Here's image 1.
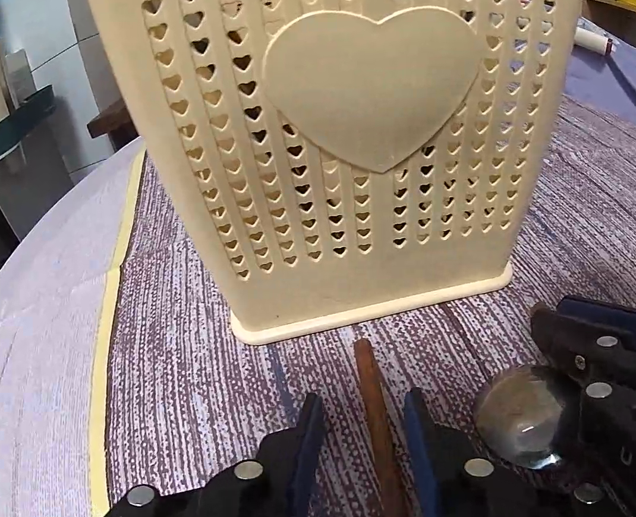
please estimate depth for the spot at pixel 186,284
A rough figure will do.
185 mm
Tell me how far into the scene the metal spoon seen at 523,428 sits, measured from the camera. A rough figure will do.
99 mm
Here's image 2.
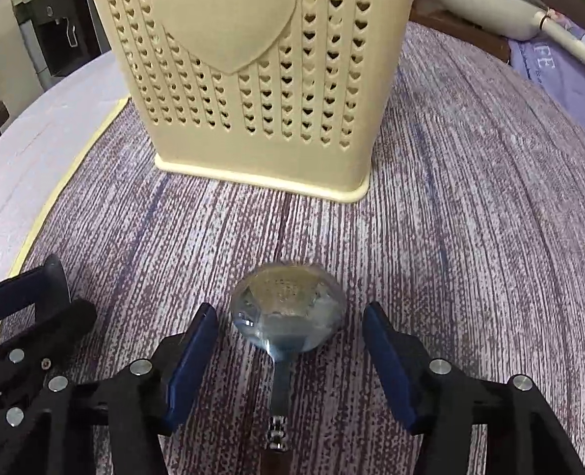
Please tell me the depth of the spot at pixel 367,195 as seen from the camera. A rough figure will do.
163 mm
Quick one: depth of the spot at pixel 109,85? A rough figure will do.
246 mm
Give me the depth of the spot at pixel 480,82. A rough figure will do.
259 mm
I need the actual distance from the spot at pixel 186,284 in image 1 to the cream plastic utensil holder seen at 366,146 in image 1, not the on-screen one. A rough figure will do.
127 mm
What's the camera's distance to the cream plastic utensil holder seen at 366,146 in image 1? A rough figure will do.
99 mm
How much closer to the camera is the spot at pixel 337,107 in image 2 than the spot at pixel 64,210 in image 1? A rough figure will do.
182 mm
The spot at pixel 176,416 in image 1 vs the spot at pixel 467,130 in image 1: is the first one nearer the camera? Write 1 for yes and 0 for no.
0
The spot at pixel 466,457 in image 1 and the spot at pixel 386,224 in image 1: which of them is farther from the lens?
the spot at pixel 386,224 in image 1
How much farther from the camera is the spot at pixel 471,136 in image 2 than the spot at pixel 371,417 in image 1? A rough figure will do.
80 mm
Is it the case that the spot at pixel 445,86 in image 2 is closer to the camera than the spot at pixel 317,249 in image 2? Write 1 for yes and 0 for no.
0
